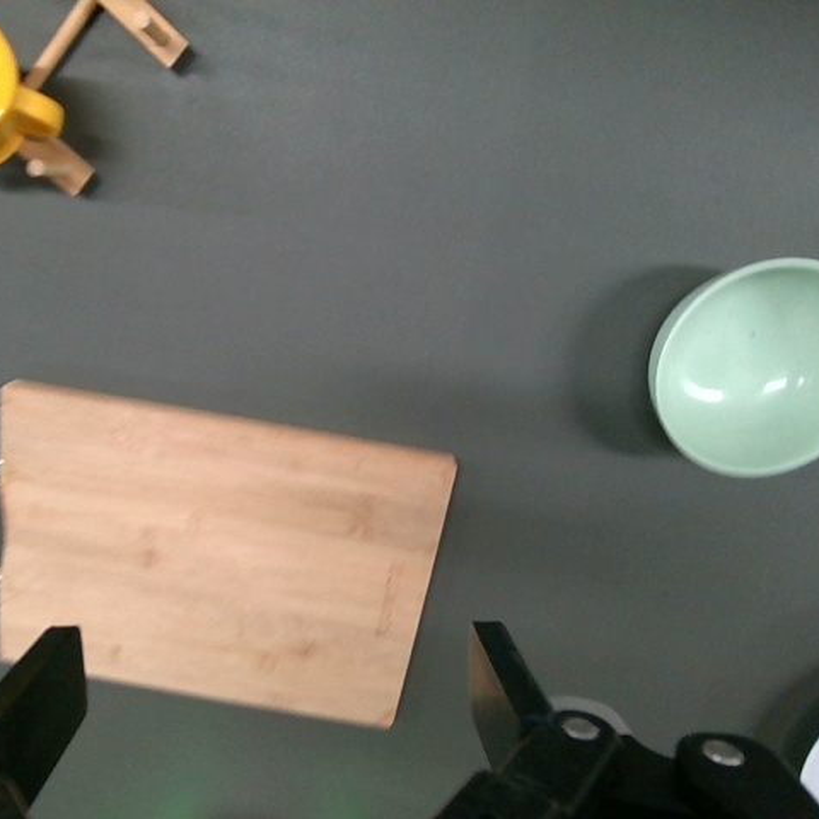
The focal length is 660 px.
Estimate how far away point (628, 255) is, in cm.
43.3
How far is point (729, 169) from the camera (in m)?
0.415
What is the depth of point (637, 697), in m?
0.535
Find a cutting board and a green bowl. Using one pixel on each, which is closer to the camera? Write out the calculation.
Cutting board: at (241, 562), depth: about 50.0 cm
Green bowl: at (756, 354), depth: about 44.0 cm
Depths: 44.0 < 50.0
Closer to the camera: green bowl
